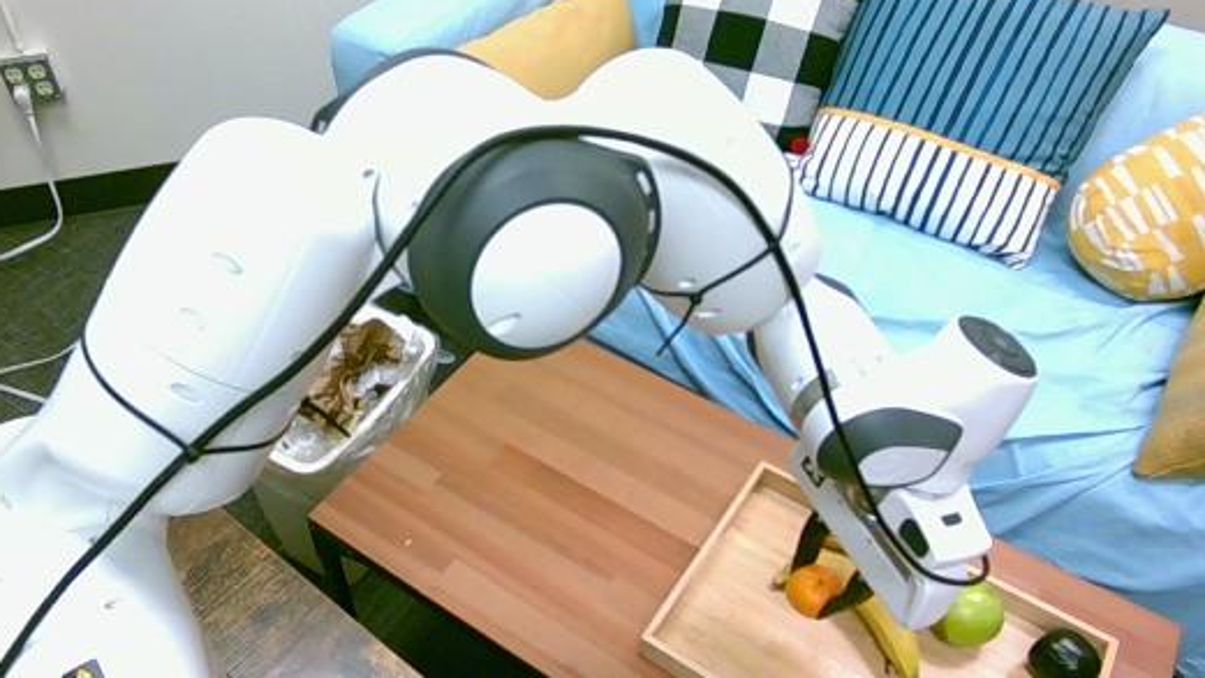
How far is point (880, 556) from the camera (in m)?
0.839
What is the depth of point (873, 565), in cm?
84.8
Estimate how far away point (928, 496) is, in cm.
77.8
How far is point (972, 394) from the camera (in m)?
0.701
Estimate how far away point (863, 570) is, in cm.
87.0
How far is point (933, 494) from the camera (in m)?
0.776
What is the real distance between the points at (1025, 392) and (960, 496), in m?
0.124
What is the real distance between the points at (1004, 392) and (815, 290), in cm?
25.5
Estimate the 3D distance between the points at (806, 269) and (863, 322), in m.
0.259
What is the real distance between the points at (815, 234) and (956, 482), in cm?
35.2
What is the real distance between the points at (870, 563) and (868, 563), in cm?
0.3
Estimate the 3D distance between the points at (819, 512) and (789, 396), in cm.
21.6
